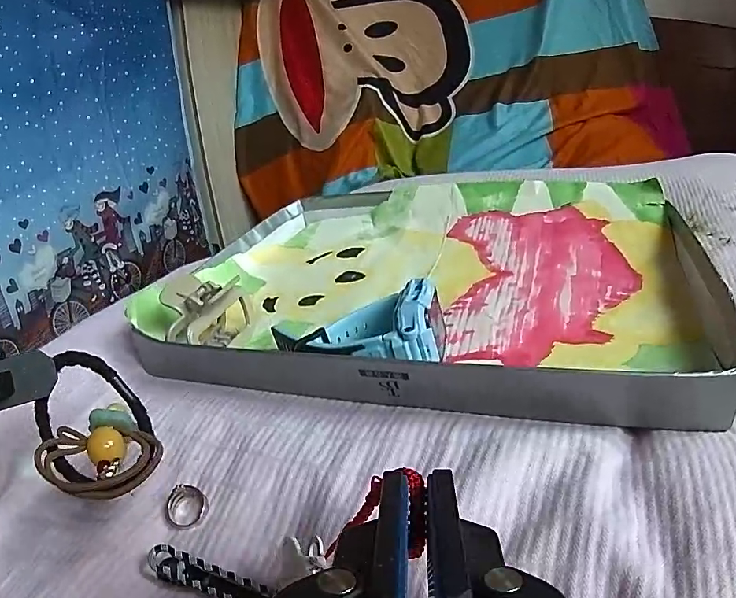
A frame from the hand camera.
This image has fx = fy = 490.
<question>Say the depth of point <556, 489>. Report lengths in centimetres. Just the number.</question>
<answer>15.9</answer>
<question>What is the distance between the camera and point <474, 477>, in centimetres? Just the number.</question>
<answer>17.1</answer>
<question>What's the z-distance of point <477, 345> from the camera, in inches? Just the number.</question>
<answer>10.3</answer>
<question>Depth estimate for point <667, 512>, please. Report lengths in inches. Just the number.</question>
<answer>5.2</answer>
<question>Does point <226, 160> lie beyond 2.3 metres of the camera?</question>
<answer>No.</answer>
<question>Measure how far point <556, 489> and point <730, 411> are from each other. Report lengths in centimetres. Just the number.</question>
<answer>9.0</answer>
